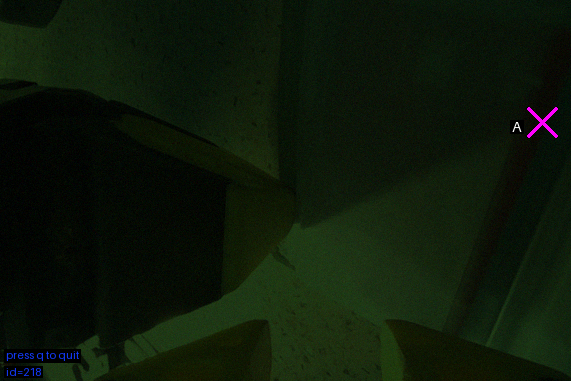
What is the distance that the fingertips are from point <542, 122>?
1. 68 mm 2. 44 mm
1. 68 mm
